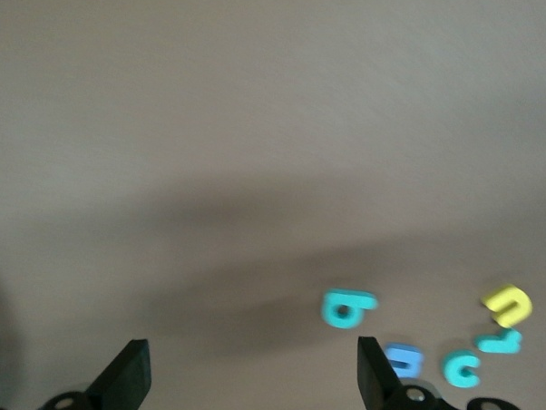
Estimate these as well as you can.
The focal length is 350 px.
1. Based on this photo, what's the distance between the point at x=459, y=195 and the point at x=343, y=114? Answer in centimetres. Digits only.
9.0
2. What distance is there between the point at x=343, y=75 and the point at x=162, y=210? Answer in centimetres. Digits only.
14.1
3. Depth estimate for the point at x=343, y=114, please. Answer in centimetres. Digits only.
21.4
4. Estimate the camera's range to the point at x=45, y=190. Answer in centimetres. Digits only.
23.0
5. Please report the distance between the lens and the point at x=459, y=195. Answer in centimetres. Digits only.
21.9
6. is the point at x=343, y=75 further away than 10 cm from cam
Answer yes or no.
yes
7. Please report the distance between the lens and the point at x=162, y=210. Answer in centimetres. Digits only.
22.9
